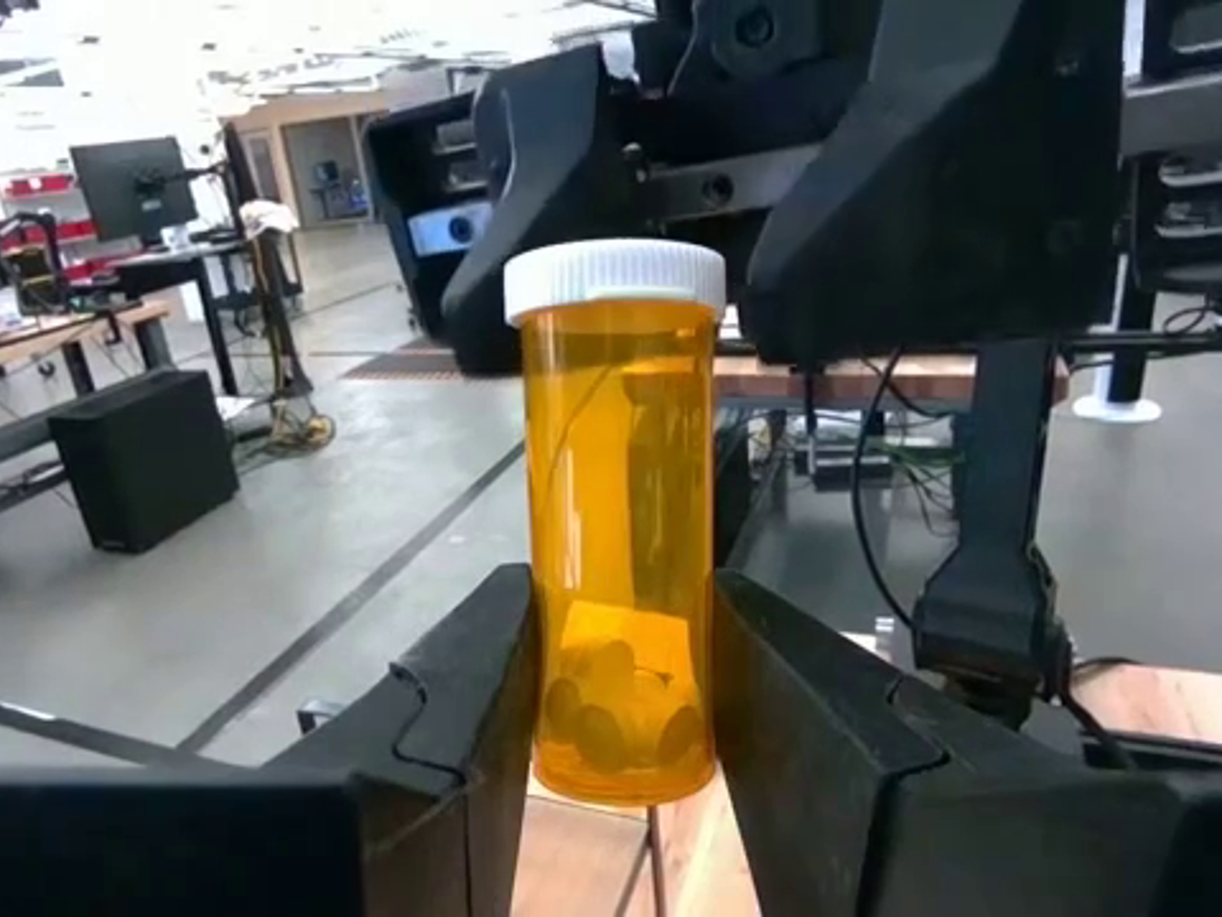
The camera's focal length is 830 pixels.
<question>I need the length of the orange bottle. Reply in plain English.</question>
<answer>I'd guess 63 mm.</answer>
<question>Tell me the width of the orange bottle in the real world. Reply in plain English.</question>
<answer>I'd say 21 mm.</answer>
<question>Where along the depth axis is the orange bottle, counting from the camera? Reply in plain English.</question>
<answer>It's roughly 93 mm from the lens.</answer>
